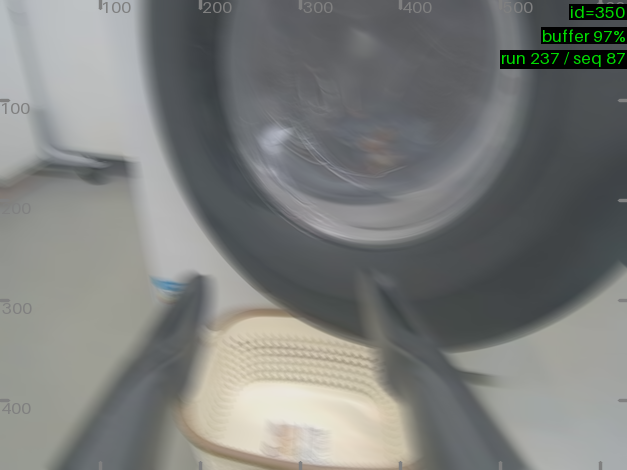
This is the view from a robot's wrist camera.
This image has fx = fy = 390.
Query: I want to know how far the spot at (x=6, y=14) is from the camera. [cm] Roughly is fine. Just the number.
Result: 96
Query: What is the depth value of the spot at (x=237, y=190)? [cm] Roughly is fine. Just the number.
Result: 48
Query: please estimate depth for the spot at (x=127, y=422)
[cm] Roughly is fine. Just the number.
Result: 6
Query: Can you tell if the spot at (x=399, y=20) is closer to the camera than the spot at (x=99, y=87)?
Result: Yes.
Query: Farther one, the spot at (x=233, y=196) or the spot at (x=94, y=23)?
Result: spot at (x=94, y=23)
